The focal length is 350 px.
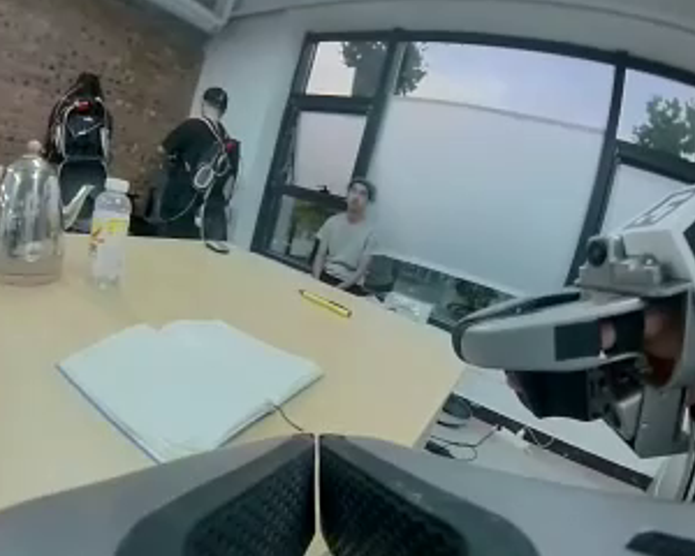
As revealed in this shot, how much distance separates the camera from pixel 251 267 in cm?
102.8

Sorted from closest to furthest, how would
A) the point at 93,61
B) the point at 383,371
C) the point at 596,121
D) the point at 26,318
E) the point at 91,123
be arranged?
the point at 26,318 → the point at 383,371 → the point at 91,123 → the point at 596,121 → the point at 93,61

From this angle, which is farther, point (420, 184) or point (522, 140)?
point (420, 184)

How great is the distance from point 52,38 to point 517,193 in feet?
12.33

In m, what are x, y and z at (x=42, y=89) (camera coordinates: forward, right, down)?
(1.974, -2.399, -1.527)

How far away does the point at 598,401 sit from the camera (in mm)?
199

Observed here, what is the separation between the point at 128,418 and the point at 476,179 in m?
2.54

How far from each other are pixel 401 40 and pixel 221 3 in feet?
6.32

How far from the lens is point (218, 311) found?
2.020 feet

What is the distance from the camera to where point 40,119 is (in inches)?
80.55

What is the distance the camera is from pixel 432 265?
8.441 ft

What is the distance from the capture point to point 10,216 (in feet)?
1.35

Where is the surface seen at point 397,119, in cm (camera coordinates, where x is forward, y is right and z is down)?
(265.4, 41.4, -126.2)

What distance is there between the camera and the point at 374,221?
246.7 cm

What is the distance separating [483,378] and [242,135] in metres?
2.83

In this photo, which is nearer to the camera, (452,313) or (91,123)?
(91,123)

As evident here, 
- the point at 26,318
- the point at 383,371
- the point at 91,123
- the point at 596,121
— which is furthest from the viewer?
the point at 596,121

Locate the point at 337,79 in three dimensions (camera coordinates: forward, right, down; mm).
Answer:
(2893, -65, -1781)

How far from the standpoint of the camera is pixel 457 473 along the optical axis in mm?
83

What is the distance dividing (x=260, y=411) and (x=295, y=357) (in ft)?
0.54

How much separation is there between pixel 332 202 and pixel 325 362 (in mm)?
2613

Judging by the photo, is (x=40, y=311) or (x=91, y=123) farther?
(x=91, y=123)

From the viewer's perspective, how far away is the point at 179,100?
3.10 metres
